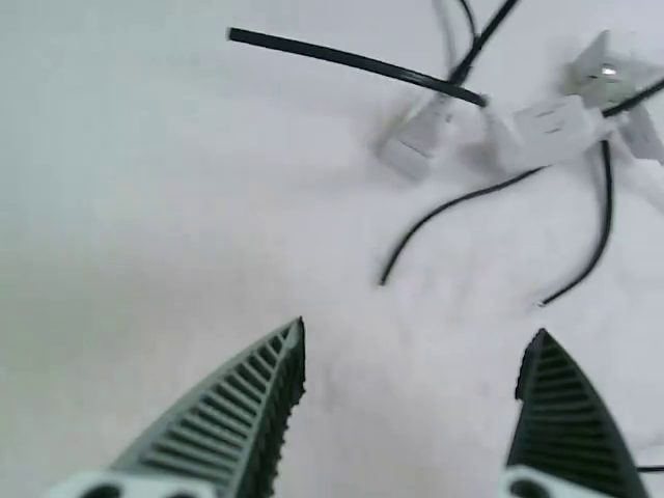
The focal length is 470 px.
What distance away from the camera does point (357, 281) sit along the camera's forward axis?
0.779 ft

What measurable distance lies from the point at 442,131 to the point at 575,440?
0.645 feet

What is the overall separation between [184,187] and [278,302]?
80mm

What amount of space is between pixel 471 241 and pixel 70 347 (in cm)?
20.4

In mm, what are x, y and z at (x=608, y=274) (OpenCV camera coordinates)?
(147, 13, 251)

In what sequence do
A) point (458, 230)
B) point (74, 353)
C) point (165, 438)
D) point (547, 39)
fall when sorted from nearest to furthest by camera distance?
point (165, 438) < point (74, 353) < point (458, 230) < point (547, 39)

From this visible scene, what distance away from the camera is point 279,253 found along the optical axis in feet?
0.775

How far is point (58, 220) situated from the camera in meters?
0.233

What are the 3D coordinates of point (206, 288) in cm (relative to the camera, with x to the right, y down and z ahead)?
(-6.2, 1.8, 22.7)

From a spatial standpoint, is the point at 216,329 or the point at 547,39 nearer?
the point at 216,329

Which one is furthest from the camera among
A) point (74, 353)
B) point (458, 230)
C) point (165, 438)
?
point (458, 230)

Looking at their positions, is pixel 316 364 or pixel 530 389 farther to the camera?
pixel 316 364

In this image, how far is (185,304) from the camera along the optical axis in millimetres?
224

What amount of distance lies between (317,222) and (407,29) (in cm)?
14.3

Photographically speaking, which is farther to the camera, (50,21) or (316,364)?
(50,21)

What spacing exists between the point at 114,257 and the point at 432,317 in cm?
16.0

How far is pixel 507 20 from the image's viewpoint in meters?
0.302

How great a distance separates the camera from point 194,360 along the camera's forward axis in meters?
0.217

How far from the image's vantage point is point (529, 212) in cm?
26.0

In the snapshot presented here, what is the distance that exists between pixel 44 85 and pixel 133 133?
59mm

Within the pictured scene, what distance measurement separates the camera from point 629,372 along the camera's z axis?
9.26 inches

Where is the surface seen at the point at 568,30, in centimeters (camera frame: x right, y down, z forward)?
(15.1, -14.3, 30.4)

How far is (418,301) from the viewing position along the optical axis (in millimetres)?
239
